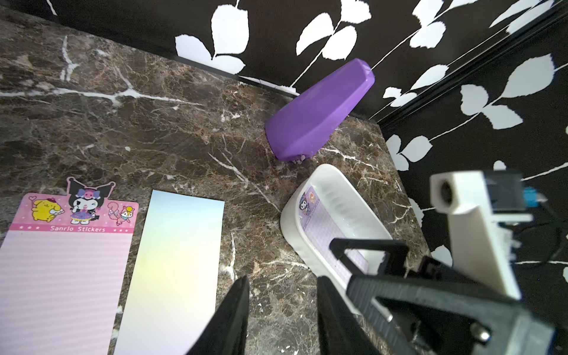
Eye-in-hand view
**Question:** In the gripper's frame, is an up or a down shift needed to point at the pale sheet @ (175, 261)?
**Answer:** Down

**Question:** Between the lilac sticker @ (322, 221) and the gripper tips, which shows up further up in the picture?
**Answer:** The lilac sticker @ (322, 221)

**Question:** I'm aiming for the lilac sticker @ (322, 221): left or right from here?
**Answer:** Right

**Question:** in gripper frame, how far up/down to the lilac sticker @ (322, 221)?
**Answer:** Down by 0.174 m

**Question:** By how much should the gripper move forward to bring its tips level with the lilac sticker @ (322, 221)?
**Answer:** 0.251 m

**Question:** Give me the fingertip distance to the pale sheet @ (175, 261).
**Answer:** 0.203 m

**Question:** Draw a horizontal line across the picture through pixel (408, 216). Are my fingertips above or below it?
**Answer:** Below

